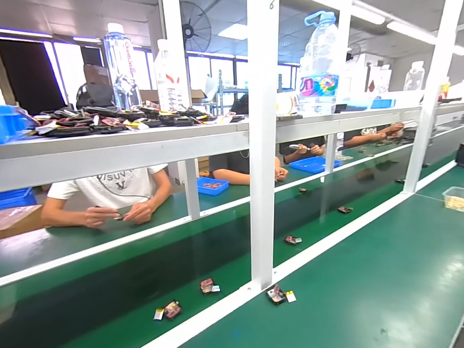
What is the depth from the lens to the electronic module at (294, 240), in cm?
72.0
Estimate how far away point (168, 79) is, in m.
0.607
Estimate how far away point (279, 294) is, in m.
0.498
